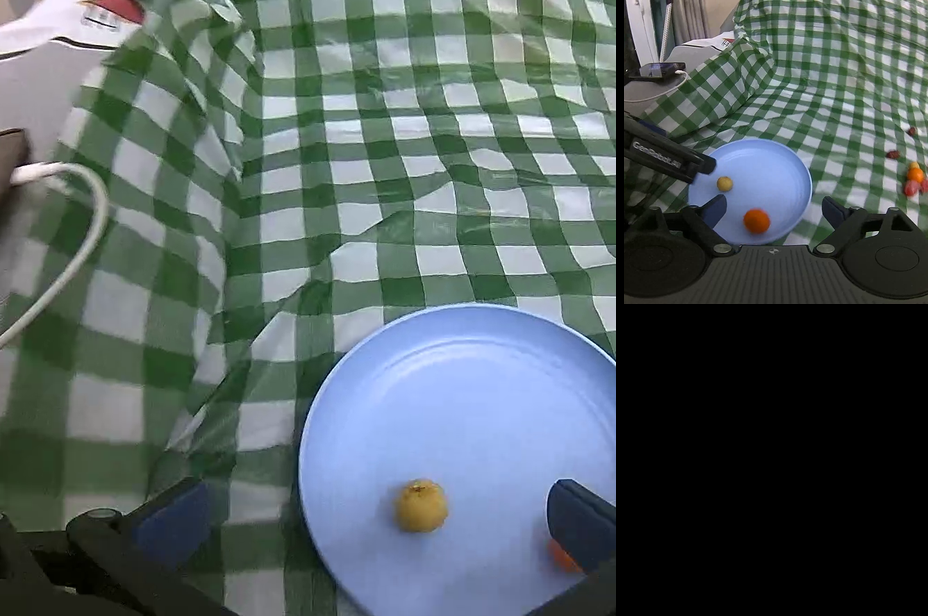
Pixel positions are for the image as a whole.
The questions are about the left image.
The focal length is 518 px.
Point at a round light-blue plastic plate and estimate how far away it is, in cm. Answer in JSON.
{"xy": [468, 395], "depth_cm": 29.5}
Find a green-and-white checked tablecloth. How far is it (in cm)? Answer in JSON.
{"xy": [468, 103], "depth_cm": 46.7}
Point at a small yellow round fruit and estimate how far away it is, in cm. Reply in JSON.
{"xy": [421, 504], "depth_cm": 24.4}
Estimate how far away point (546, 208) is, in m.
0.392
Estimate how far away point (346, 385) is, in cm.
28.2
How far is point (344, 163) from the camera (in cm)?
41.7
